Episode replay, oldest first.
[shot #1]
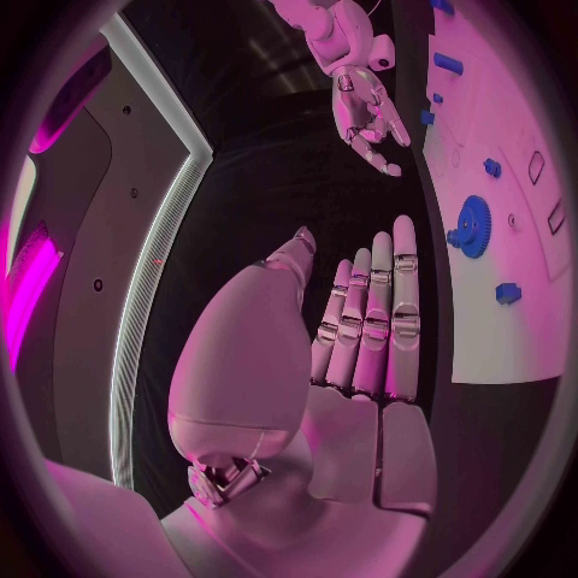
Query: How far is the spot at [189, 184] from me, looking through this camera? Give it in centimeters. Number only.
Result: 117.9
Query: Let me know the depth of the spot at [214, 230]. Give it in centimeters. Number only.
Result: 95.1
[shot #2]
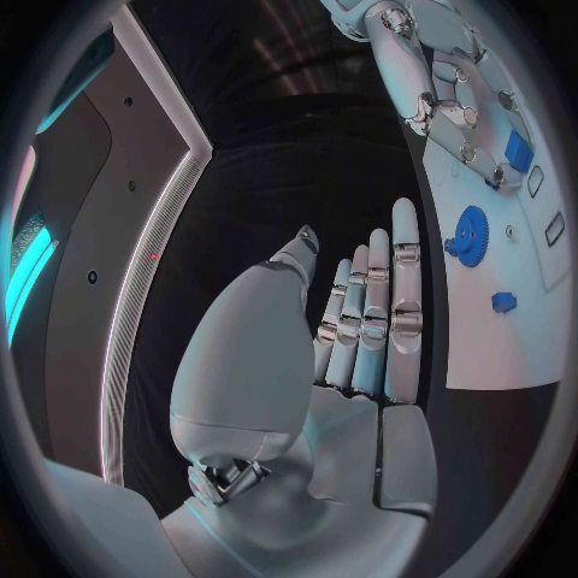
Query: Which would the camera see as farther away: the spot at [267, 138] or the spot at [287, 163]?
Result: spot at [267, 138]
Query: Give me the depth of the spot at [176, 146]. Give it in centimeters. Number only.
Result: 99.6
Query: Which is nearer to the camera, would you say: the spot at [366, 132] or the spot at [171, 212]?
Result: spot at [366, 132]
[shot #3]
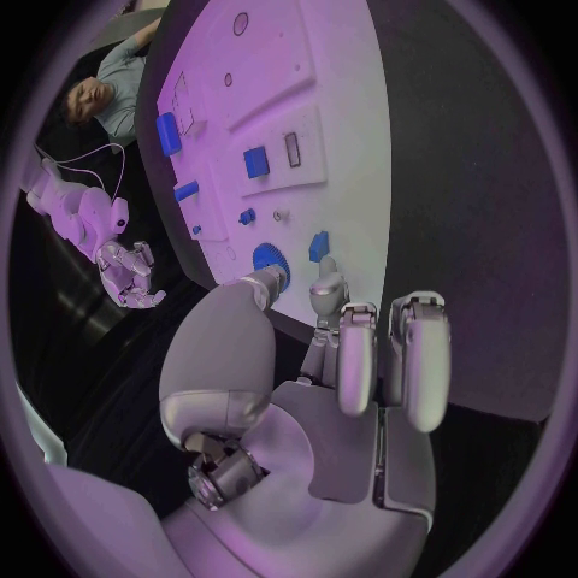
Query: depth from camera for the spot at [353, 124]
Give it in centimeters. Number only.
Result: 9.3
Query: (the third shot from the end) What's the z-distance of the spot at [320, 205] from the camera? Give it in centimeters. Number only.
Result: 71.3
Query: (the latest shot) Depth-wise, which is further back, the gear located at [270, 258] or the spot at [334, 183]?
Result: gear located at [270, 258]
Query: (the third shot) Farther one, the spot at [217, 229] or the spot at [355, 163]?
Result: spot at [217, 229]
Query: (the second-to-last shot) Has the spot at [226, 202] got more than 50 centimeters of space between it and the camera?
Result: yes
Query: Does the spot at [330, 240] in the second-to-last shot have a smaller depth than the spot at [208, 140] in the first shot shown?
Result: yes
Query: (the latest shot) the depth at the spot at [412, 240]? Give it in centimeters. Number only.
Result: 11.3
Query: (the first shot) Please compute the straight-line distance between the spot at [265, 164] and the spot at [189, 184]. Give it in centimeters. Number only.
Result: 79.9
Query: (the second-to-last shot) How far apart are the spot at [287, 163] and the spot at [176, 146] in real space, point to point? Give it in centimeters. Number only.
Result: 107.3
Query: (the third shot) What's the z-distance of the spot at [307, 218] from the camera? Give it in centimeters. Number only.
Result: 16.2
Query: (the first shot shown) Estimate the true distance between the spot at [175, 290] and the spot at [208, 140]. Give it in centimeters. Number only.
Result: 117.0
